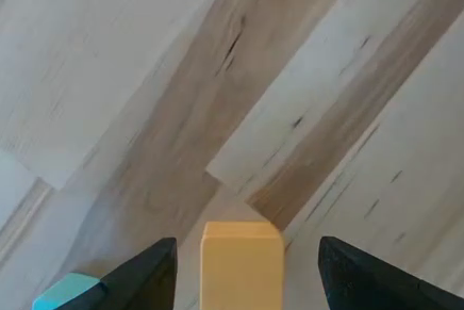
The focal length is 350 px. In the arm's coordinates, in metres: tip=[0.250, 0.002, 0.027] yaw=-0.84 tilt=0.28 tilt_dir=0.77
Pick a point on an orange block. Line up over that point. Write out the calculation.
Orange block: at (242, 246)
Where the gripper would land: (250, 246)
Error right in the image ≈ -0.003 m
Error up in the image ≈ 0.000 m
Image right, in the arm's axes = (cos(yaw), sin(yaw)) = (cos(-0.84), sin(-0.84)) = (0.667, -0.745)
Image up, in the arm's axes = (-sin(yaw), cos(yaw)) = (0.745, 0.667)
Move = error right · image right + error up · image up = -0.003 · (0.667, -0.745) + 0.000 · (0.745, 0.667) = (-0.002, 0.002) m
Target = tip + move = (0.250, 0.002) + (-0.002, 0.002) = (0.248, 0.004) m
Length of the move = √((-0.002)² + 0.002²) = 0.003 m
Lined up already (within 0.02 m)? 0.003 < 0.02, so yes
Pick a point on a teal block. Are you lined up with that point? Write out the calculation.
Teal block: at (76, 282)
Where the gripper would land: (250, 246)
Error right in the image ≈ -0.072 m
Error up in the image ≈ -0.020 m
Image right, in the arm's axes = (cos(yaw), sin(yaw)) = (cos(-0.84), sin(-0.84)) = (0.667, -0.745)
Image up, in the arm's axes = (-sin(yaw), cos(yaw)) = (0.745, 0.667)
Move = error right · image right + error up · image up = -0.072 · (0.667, -0.745) + (-0.020) · (0.745, 0.667) = (-0.063, 0.040) m
Target = tip + move = (0.250, 0.002) + (-0.063, 0.040) = (0.187, 0.042) m
Length of the move = √((-0.063)² + 0.040²) = 0.075 m
Lined up (within 0.02 m)? 0.075 ≥ 0.02, so no
